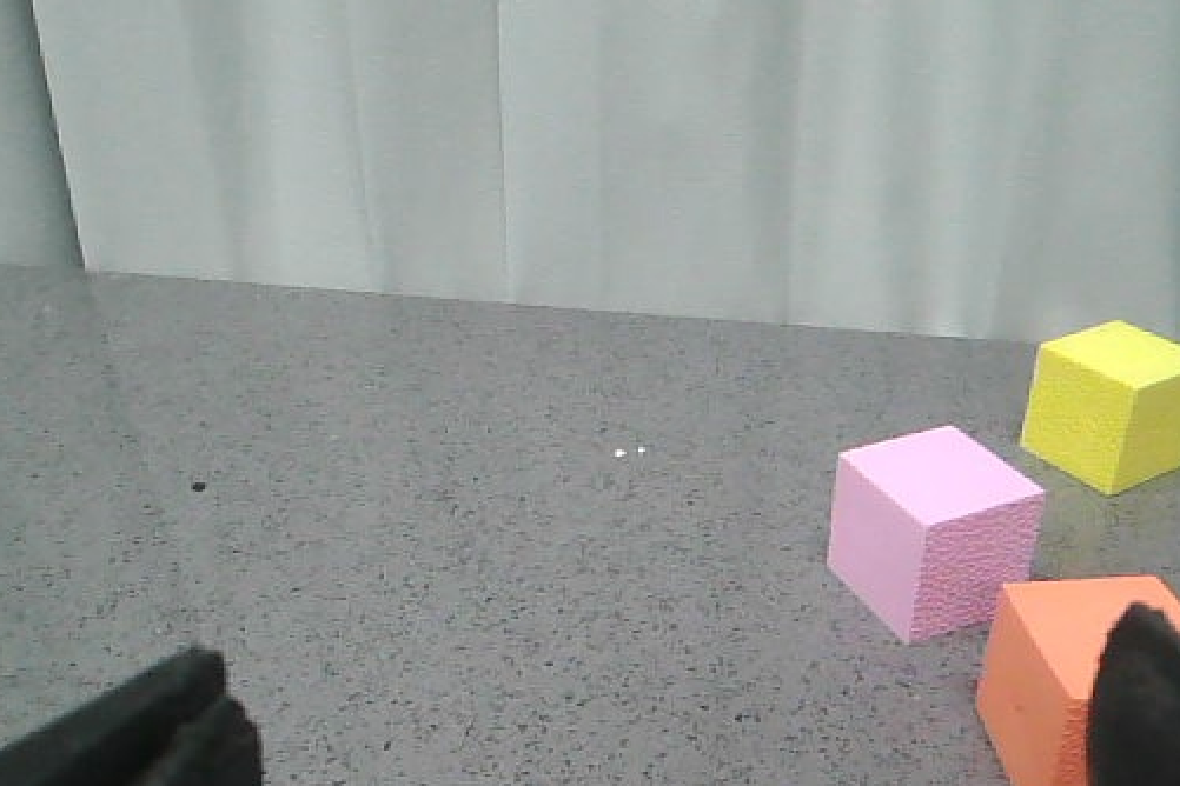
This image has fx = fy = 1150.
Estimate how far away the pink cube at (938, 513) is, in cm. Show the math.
Actual size ≈ 8.1 cm
Endpoints: (857, 595), (995, 457)
Apparent size = √((995 − 857)² + (595 − 457)²) = 195 px
Depth = focal length × actual size / apparent size = 1150 × 8.1 / 195 = 47.8 cm
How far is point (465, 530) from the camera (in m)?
0.533
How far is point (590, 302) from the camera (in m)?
0.754
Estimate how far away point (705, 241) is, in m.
0.725
